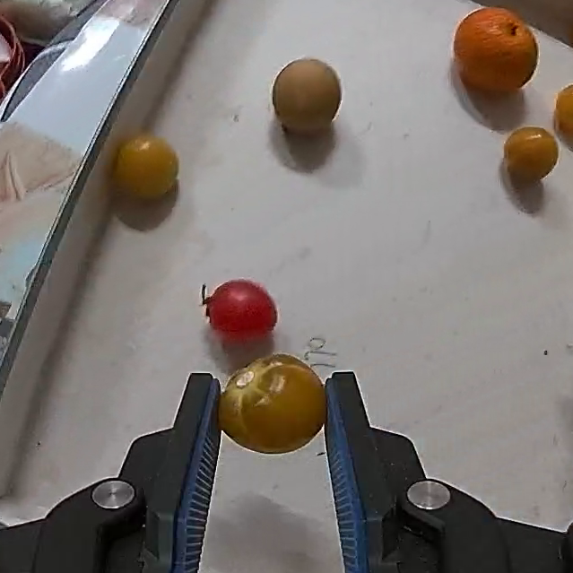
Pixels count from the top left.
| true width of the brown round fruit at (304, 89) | 24 mm |
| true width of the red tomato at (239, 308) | 20 mm |
